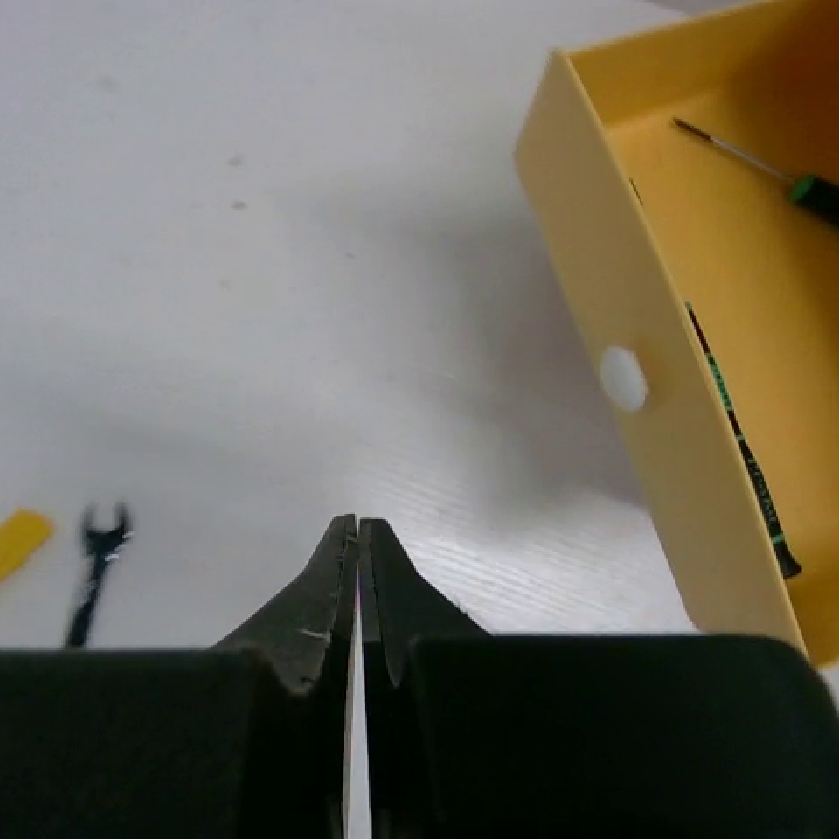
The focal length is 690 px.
[request] If a cloth is pulled across the picture starting from the right edge, which gets covered first: the round white knob or the yellow cutter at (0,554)?
1: the round white knob
2: the yellow cutter
[reply] 1
[request] If the wrist camera were rolled a half turn about its viewing axis before the shot, which side of the yellow cutter would the round white knob appear on, left or right?
1: left
2: right
[reply] 1
[request] If the round white knob were perfectly sharp in this shot, would any blur on the yellow cutter come from it being in front of the focus or behind the focus?
1: in front of the focus
2: behind the focus
[reply] 2
[request] If you set aside whichever of the round white knob and the yellow cutter is farther from the camera, is the round white knob what remains?
1: no
2: yes
[reply] 2
